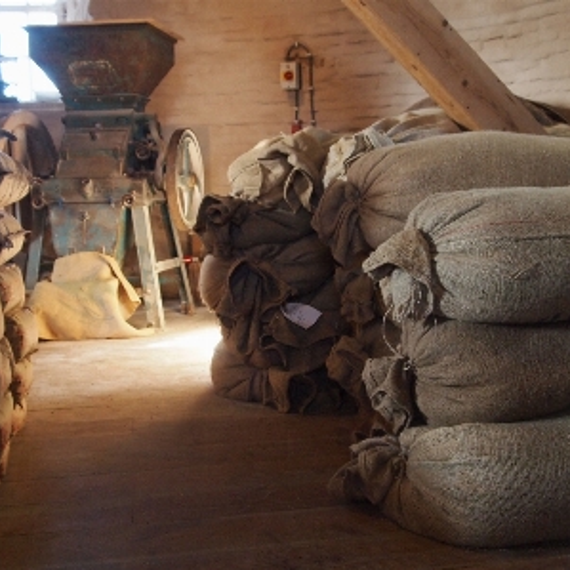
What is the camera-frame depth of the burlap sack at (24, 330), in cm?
266.8
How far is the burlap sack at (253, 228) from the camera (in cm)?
266.4
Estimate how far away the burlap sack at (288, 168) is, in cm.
266.8
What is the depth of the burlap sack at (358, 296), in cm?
233.6
